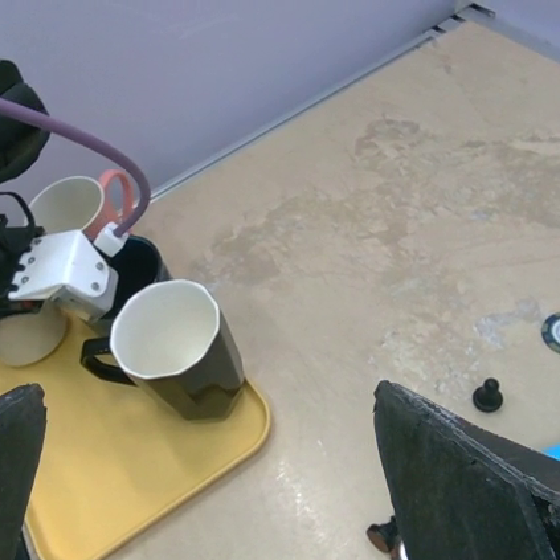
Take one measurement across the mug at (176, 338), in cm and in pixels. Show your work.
Actual size ≈ 8.7 cm
Edge pixels: (151, 393), (202, 284)
Size in pixels = √((202 − 151)² + (393 − 284)²) = 120 px
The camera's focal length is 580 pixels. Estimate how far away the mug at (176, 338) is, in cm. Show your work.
Depth = focal length × actual size ÷ size in pixels = 580 × 8.7 ÷ 120 = 42.0 cm
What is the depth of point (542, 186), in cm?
53.1
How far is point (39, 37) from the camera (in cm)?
55.6
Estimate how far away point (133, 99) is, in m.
0.643
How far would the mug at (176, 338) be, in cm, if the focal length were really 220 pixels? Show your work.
Depth = focal length × actual size ÷ size in pixels = 220 × 8.7 ÷ 120 = 15.9 cm
